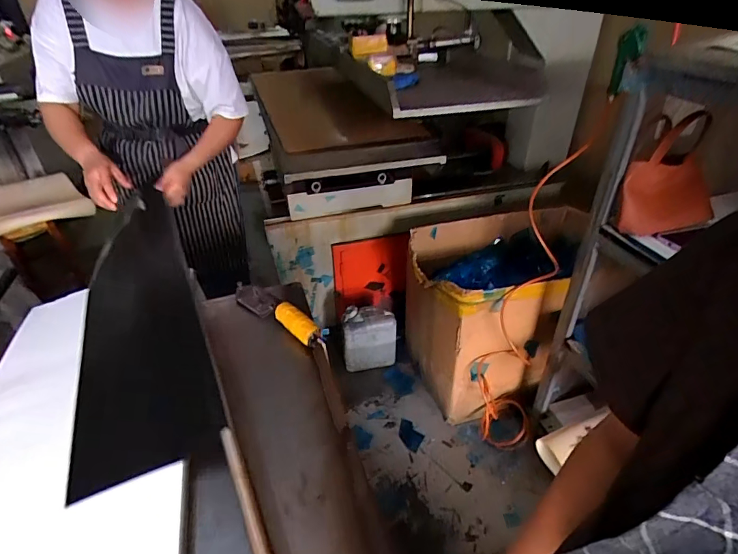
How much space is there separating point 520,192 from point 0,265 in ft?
7.517

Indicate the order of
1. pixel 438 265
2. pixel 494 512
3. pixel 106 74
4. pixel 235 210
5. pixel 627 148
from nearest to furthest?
pixel 627 148
pixel 106 74
pixel 494 512
pixel 235 210
pixel 438 265

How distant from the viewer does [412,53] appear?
202.1 cm

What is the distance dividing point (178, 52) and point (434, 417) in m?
1.351

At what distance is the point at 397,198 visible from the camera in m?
1.753

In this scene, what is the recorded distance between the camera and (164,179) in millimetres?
1097

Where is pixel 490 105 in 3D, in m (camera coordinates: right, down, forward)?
(0.401, -0.566, 1.451)

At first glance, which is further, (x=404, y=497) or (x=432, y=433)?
(x=432, y=433)

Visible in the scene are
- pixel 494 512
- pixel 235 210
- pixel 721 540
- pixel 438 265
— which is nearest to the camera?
pixel 721 540

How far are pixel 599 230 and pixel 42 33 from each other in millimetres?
1377

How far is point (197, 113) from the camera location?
120.9 centimetres

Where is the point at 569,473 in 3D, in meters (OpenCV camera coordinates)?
(0.181, 0.178, 0.398)

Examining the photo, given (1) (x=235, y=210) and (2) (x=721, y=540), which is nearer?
(2) (x=721, y=540)

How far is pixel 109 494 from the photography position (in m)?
0.522

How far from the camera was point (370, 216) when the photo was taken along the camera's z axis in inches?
68.35

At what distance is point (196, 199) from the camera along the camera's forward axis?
1.323 m

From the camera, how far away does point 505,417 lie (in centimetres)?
152.2

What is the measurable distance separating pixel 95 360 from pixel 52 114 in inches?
26.13

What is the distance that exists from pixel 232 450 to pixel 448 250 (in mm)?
1256

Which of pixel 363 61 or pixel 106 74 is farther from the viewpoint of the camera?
pixel 363 61

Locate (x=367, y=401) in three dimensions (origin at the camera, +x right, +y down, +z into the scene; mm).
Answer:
(-6, 462, 1633)

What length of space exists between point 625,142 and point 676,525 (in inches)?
36.43

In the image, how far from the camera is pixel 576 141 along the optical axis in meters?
2.398
